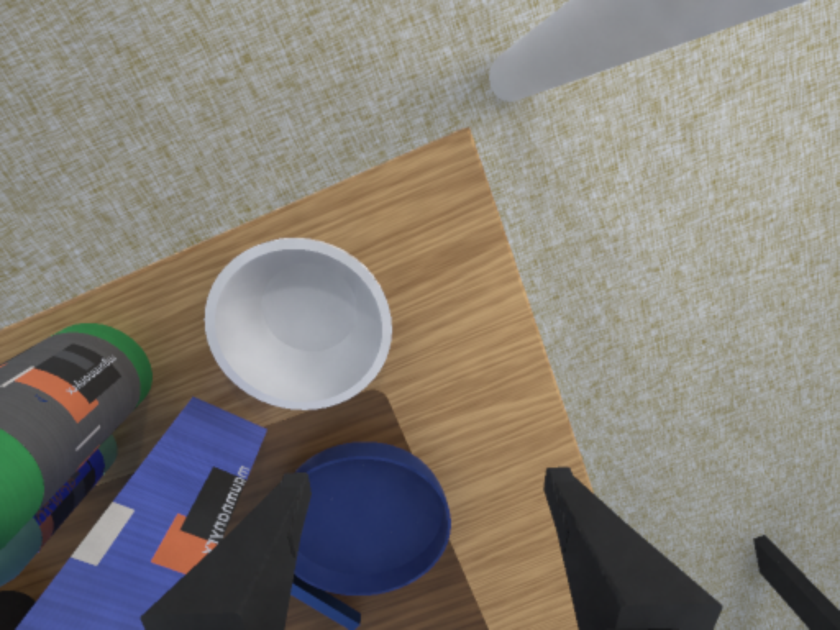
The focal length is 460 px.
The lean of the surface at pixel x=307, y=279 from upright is 90°.
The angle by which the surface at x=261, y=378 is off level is 75°.
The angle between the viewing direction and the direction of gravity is 20°.
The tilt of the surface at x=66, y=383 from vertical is 0°.
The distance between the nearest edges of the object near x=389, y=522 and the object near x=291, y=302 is 2 inches.
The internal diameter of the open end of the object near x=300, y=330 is 3 inches.
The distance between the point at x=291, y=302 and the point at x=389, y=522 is 7 inches.
